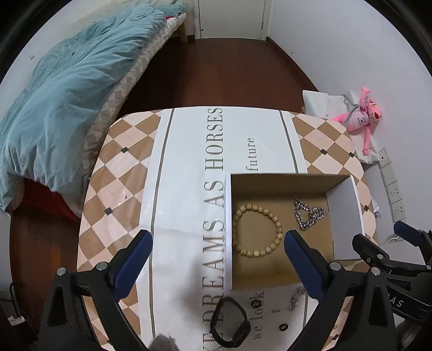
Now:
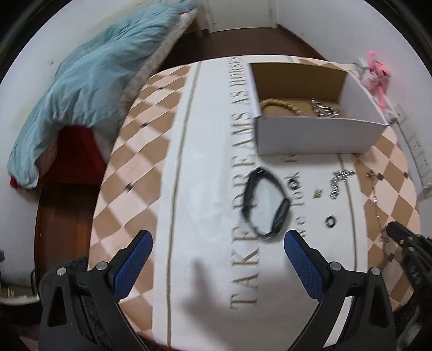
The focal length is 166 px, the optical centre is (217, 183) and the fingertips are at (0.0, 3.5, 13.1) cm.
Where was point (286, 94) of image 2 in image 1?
[268, 195]
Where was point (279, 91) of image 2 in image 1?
[260, 190]
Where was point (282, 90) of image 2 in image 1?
[263, 190]
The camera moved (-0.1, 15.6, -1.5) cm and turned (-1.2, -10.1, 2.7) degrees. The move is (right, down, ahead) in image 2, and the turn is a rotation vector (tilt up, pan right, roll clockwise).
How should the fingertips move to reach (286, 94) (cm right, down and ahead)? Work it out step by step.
Same point in image 1: (268, 195)
Lens distortion: too large to triangulate
Estimated depth: about 22.8 cm
Right of the camera: about 11.4 cm
Down from the camera: about -14.7 cm
Offset = (right, down, depth) - fingertips = (11.4, -14.7, 22.8) - (0.0, 3.5, 13.1) = (11.4, -18.2, 9.7) cm
Between the fingers? no
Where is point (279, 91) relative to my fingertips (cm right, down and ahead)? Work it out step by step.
Same point in image 1: (260, 190)
Lens distortion: too large to triangulate
Estimated depth: about 22.4 cm
Right of the camera: about 10.1 cm
Down from the camera: about -14.9 cm
Offset = (right, down, depth) - fingertips = (10.1, -14.9, 22.4) - (0.0, 3.5, 13.1) = (10.1, -18.4, 9.3) cm
Between the fingers? no
